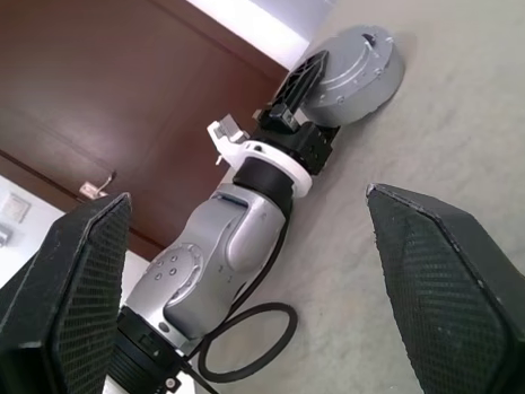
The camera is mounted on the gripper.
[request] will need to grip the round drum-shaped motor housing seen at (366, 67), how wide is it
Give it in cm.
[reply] About 7.8 cm
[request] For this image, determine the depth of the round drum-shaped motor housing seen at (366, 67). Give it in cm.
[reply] About 32.2 cm
